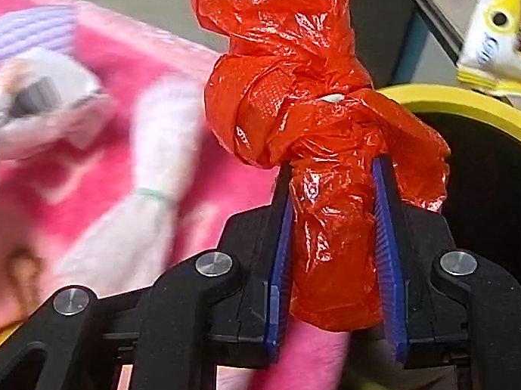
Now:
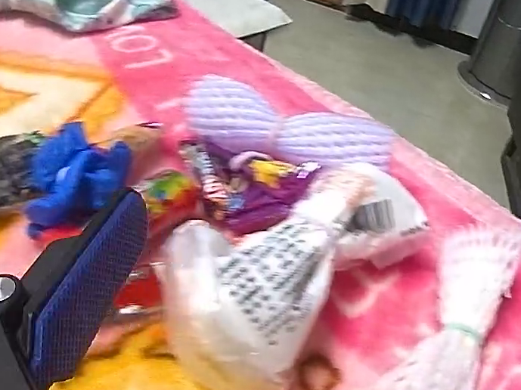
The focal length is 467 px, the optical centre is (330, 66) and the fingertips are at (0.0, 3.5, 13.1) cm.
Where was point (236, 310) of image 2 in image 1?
out of view
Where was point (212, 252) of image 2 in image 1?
out of view
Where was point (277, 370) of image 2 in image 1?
out of view
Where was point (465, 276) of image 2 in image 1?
[150, 137]
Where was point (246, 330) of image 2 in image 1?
out of view
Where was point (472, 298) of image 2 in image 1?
[153, 159]
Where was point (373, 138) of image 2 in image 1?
[52, 22]
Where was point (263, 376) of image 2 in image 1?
out of view
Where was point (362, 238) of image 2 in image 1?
[34, 121]
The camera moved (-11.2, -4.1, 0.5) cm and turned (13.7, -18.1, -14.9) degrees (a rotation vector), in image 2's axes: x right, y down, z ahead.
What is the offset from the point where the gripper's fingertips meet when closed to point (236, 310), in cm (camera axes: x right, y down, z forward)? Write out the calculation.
Same point in image 1: out of view, so can't triangulate
Estimated depth: about 15.9 cm
Right of the camera: about -3.6 cm
Down from the camera: about 9.4 cm
Offset = (right, down, depth) - fingertips = (-3.6, 9.4, 15.9) - (0.0, 3.5, 13.1) = (-3.6, 5.9, 2.8) cm
Would closing now pinch that exact spot? no
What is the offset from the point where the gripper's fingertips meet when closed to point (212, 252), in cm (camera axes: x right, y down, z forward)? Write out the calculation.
Same point in image 1: out of view, so can't triangulate
Estimated depth: about 16.8 cm
Right of the camera: about -4.6 cm
Down from the camera: about 7.3 cm
Offset = (right, down, depth) - fingertips = (-4.6, 7.3, 16.8) - (0.0, 3.5, 13.1) = (-4.6, 3.8, 3.7) cm
Would closing now pinch that exact spot? no
